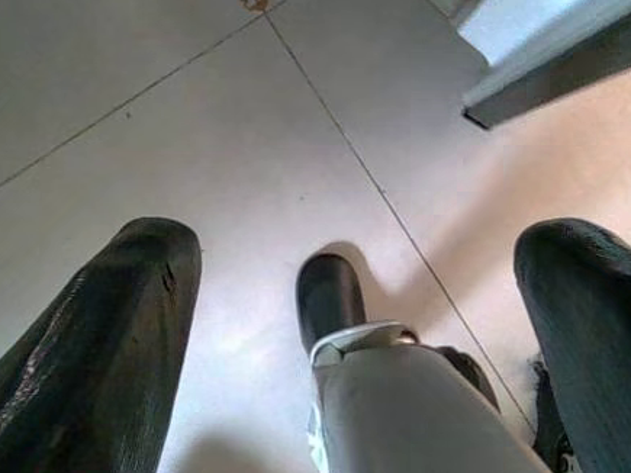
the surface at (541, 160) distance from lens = 62.7 centimetres
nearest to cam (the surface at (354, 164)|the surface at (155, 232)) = The surface at (155, 232)
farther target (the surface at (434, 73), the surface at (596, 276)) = The surface at (434, 73)
